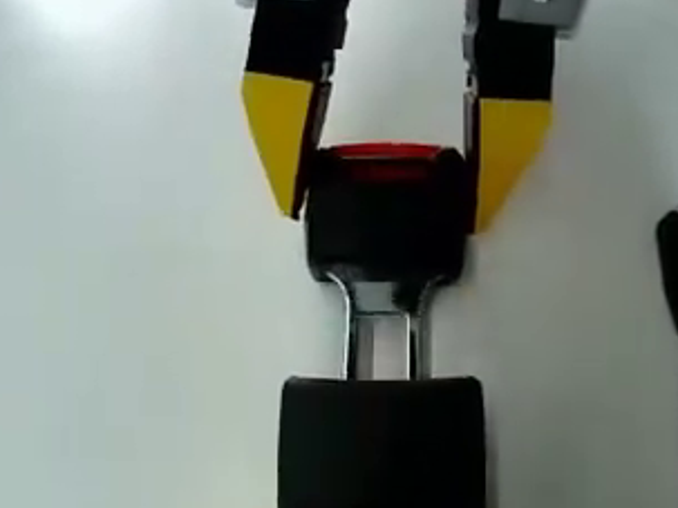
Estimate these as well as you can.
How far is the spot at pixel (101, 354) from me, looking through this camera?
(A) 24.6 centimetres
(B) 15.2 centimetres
(B) 15.2 centimetres
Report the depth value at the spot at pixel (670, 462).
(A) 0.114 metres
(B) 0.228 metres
(A) 0.114 metres
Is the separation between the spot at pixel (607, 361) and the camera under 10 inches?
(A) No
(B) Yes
(B) Yes
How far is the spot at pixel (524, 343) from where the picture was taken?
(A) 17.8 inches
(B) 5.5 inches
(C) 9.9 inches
(B) 5.5 inches
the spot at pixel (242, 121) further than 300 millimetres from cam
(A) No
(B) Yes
(A) No
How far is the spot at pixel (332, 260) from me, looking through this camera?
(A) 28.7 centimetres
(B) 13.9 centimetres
(B) 13.9 centimetres
